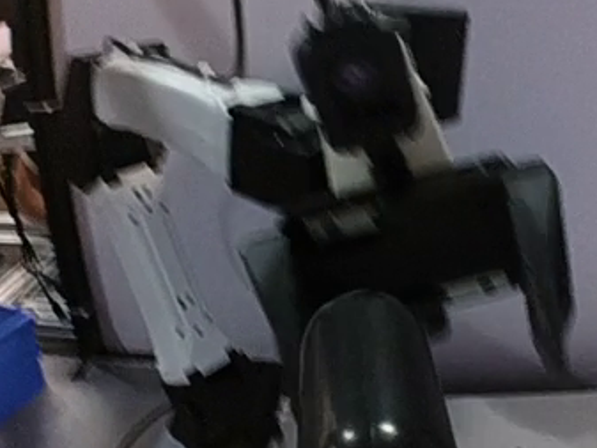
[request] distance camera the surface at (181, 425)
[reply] approx. 0.538m
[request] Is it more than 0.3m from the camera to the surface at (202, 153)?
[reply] yes
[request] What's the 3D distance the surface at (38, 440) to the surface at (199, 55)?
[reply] approx. 0.506m
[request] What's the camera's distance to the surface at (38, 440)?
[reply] approx. 0.684m
